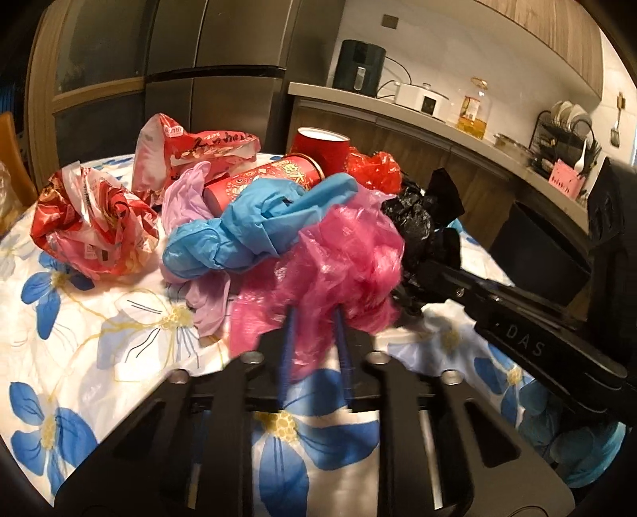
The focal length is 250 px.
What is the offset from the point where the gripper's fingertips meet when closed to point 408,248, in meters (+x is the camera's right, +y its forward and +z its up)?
(0.062, 0.022, 0.038)

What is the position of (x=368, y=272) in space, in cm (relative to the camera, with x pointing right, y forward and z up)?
(2.5, 11.4, -0.9)

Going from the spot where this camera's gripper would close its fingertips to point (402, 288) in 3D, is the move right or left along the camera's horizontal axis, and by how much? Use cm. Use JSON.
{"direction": "right", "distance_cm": 5.7}

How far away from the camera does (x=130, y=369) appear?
3.52 inches

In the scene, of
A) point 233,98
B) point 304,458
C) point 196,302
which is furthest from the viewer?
point 233,98

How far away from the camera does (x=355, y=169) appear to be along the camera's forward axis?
252 millimetres

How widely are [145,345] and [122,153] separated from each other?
127.2 centimetres

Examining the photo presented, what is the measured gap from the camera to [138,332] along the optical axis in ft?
0.358

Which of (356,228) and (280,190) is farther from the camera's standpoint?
(280,190)

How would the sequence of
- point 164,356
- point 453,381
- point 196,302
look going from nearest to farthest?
point 453,381
point 164,356
point 196,302

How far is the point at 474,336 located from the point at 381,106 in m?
0.795

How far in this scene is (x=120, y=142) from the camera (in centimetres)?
80.2

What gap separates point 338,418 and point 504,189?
1.027m

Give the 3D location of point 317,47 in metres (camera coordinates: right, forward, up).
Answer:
(0.010, 0.800, 0.928)

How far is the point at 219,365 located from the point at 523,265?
1.353ft

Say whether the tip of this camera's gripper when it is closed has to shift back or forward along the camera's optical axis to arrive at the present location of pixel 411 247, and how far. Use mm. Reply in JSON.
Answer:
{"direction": "forward", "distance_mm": 22}

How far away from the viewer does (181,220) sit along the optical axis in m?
0.148

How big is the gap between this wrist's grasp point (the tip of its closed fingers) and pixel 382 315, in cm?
3.9

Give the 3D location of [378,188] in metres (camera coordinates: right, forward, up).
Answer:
(0.071, 0.259, 0.073)

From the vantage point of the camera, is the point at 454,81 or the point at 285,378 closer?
the point at 285,378

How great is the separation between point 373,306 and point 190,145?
0.631ft

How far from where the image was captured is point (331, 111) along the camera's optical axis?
77.6cm

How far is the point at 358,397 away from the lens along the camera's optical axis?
2.44 inches

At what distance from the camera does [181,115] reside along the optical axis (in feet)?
2.514

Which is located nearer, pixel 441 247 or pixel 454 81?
pixel 441 247

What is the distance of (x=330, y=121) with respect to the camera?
2.620ft

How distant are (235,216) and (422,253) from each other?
119 mm
